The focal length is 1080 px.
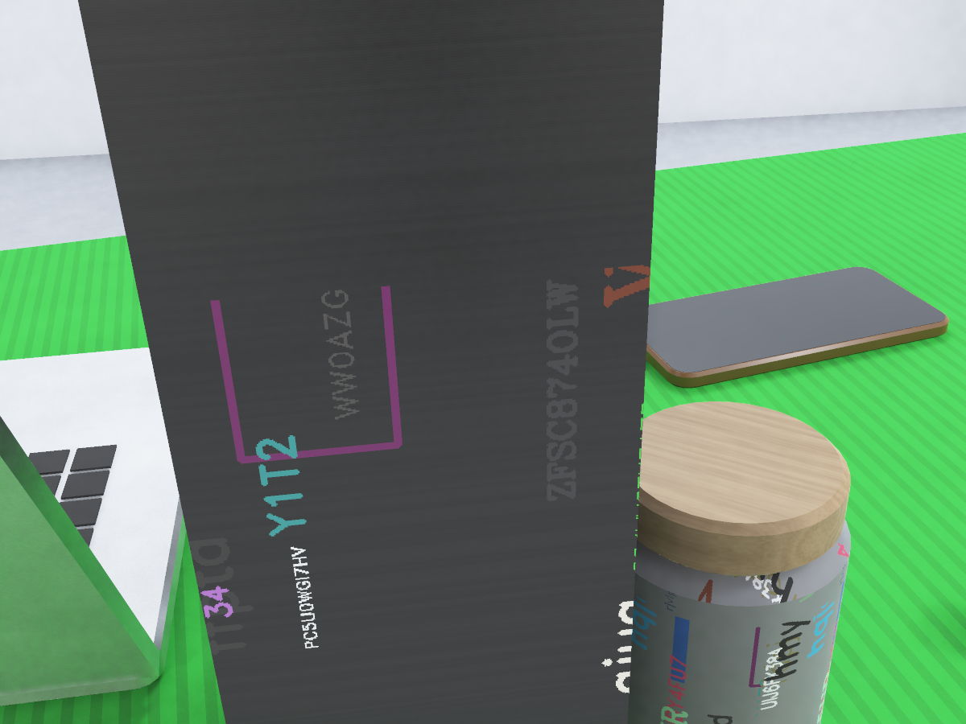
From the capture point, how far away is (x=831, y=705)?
335mm

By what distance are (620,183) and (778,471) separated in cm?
15.7

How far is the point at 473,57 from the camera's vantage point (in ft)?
0.347

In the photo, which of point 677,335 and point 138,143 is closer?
point 138,143

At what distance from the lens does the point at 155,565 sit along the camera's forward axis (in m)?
0.384

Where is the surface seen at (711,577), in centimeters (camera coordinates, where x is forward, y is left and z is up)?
(24.6, -5.2, -4.9)

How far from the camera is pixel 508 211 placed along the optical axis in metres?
0.114

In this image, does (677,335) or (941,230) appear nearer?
(677,335)

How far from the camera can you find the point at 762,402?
1.610 feet

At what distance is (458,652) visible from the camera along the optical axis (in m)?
0.143

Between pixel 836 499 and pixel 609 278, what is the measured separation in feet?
0.486

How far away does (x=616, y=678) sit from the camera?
0.491 feet

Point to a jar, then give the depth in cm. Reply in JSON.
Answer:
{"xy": [736, 567], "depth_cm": 24.2}

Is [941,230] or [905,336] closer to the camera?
[905,336]

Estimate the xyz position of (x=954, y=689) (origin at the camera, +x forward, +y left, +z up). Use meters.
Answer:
(0.339, -0.148, -0.103)

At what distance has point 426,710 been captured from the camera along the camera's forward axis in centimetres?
14.8

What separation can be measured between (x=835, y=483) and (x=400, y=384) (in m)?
0.158

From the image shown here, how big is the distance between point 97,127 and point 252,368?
126.21 inches
